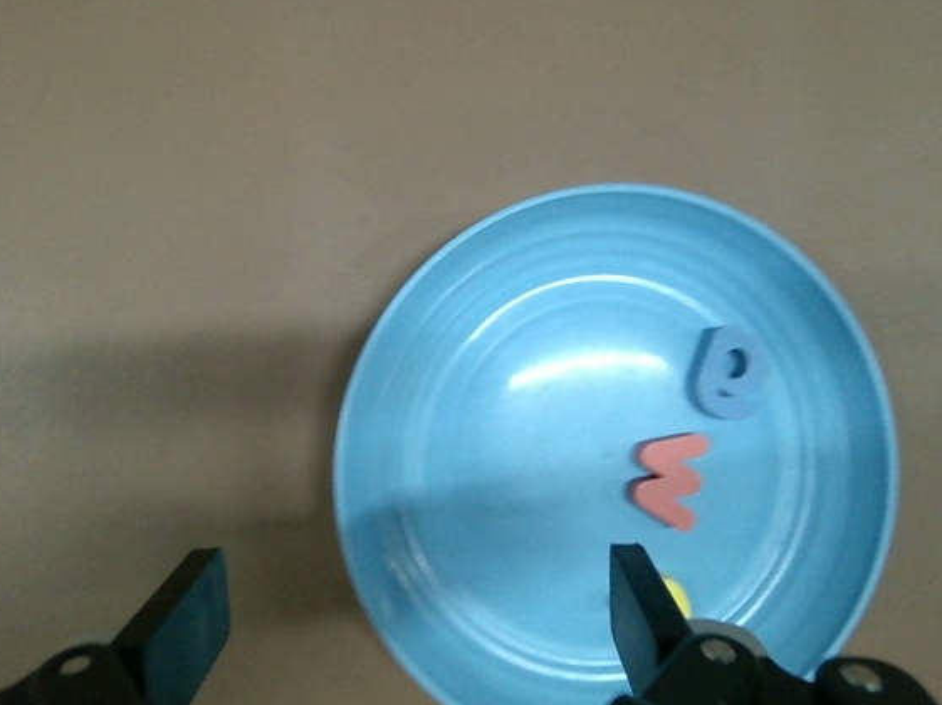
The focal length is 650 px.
(1) If you cut the picture in two and binned the half with the pink-red zigzag letter, which half, left or right, did you bin?
Solution: right
(2) Bucketing x into two bins where bin 0 is the left half, which does the pink-red zigzag letter fall in, column 1 or column 0?
Solution: column 1
